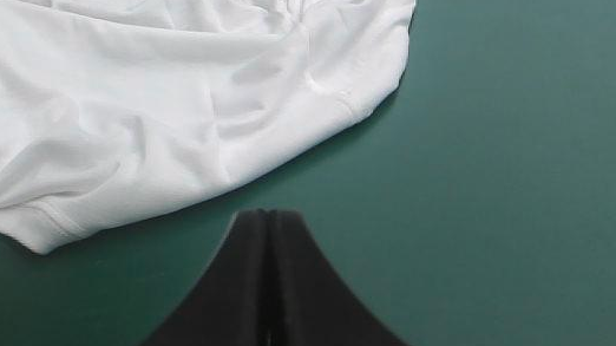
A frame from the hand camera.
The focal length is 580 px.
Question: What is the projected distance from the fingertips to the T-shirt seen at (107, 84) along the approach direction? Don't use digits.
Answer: eleven inches

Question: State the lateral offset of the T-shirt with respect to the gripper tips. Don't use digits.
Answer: left: four inches

